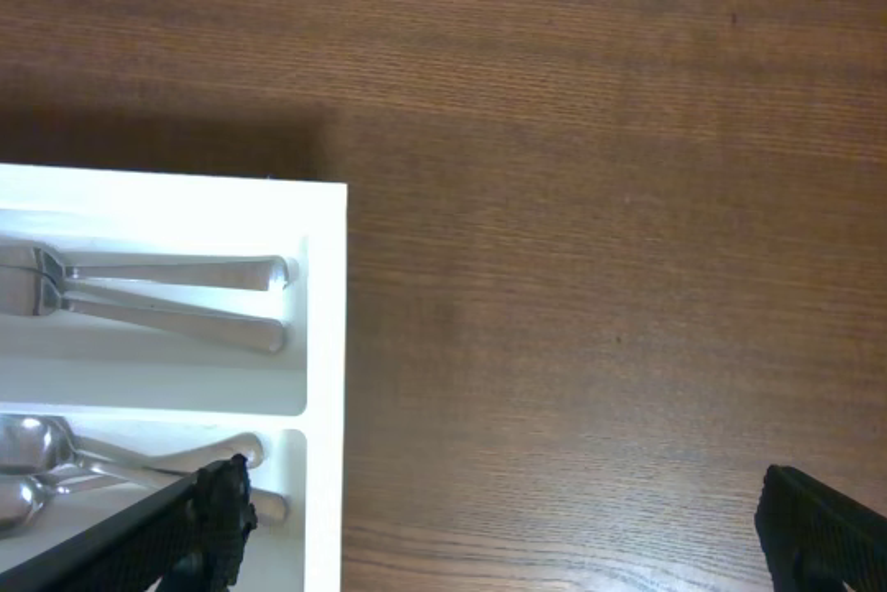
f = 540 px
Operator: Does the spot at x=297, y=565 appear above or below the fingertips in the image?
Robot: below
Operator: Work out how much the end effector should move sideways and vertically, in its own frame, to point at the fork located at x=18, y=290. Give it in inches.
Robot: left by 10.9 inches; down by 2.1 inches
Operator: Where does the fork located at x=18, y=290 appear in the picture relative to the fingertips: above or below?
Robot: above
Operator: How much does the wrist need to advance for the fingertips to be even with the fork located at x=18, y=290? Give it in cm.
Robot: 20.1 centimeters
